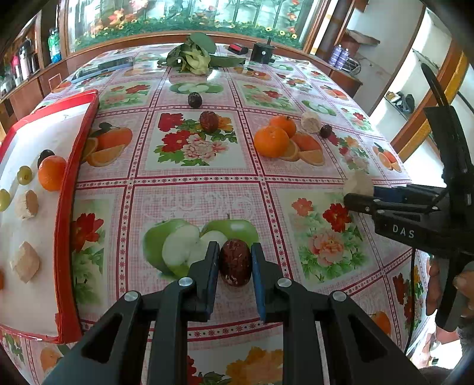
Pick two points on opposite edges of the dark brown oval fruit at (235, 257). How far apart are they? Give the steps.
Actual size ≈ 3.1 cm
Edge pixels: (235, 238), (235, 286)
Size in pixels = 286 − 238 = 48 px
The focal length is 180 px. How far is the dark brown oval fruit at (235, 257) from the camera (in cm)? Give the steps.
Distance = focal length × actual size ÷ size in pixels = 180 × 3.1 ÷ 48 = 11.6 cm
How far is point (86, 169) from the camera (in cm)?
13.8
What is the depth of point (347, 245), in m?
0.154
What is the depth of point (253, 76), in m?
0.323
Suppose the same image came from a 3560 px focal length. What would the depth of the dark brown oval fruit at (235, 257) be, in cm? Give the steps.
Distance = focal length × actual size ÷ size in pixels = 3560 × 3.1 ÷ 48 = 229.9 cm
